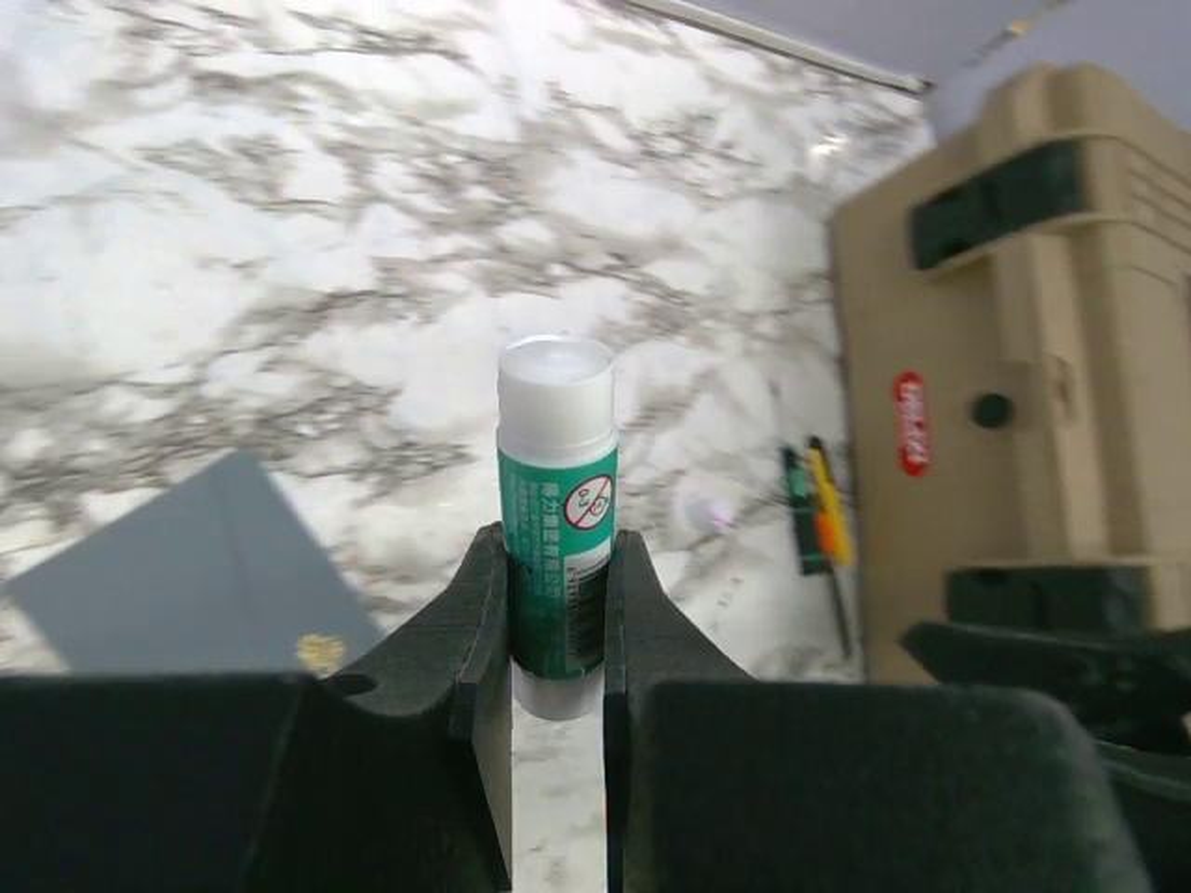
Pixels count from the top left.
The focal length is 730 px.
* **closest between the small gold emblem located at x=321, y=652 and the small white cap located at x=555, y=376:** small white cap
